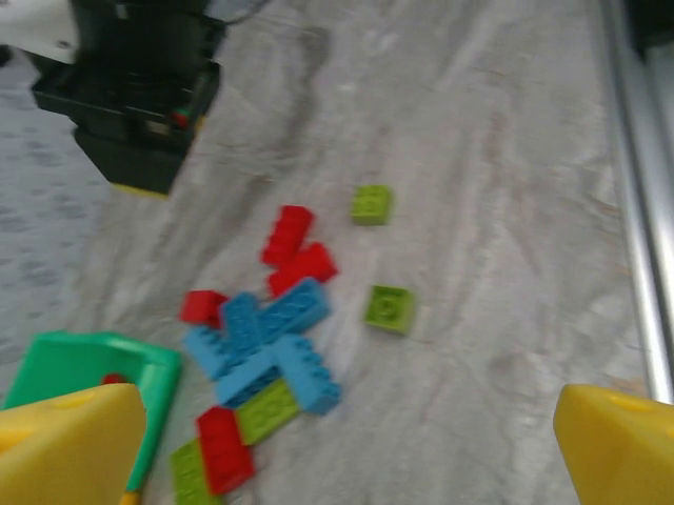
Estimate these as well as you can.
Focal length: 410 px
farther from lens, pixel (265, 167) or pixel (381, 146) = Pixel (265, 167).
distance between pixel (351, 148) and pixel (431, 16) = 7.2 inches.
closer to camera (pixel (351, 148) vs pixel (559, 85)) = Pixel (559, 85).
which farther pixel (553, 362) or pixel (431, 16) = Pixel (431, 16).
camera range to pixel (561, 468) = 9.4 inches.
